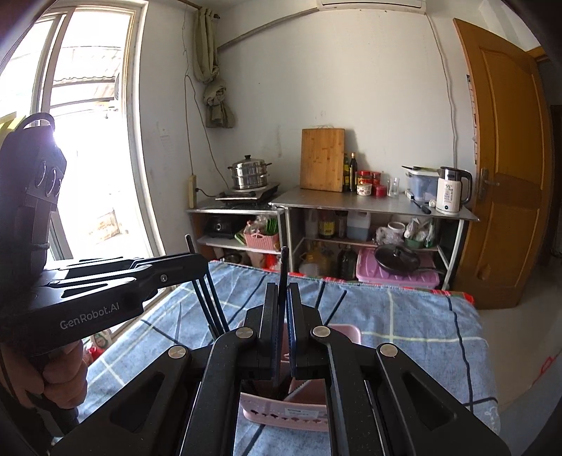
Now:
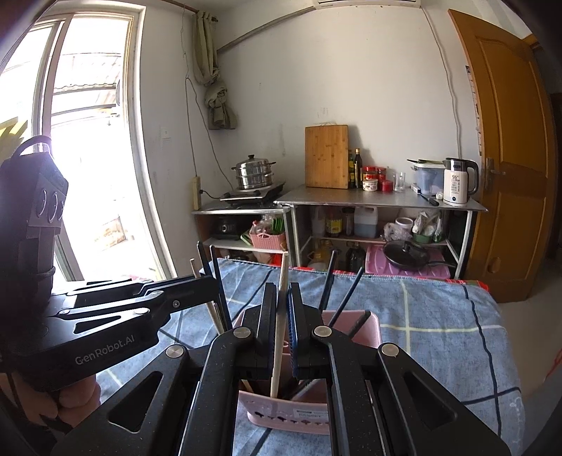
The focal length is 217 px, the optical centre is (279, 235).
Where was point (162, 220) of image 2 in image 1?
[157, 216]
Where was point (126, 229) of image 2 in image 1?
[120, 223]
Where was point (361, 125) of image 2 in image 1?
[358, 129]
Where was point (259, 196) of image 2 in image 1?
[254, 197]
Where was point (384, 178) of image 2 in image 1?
[378, 183]
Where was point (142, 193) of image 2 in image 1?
[138, 188]
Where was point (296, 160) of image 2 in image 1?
[292, 161]
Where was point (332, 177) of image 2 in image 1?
[327, 180]
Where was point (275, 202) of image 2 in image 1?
[269, 204]
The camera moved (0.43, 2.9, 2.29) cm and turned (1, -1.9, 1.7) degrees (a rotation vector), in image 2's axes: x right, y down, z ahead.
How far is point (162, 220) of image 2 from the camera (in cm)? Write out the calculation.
Match in image 1: (157, 216)
Lens distortion: too large to triangulate
Estimated depth ≈ 123.3 cm
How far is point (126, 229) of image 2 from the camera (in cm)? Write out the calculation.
Match in image 1: (120, 223)
Lens distortion: too large to triangulate
Estimated depth ≈ 318.1 cm
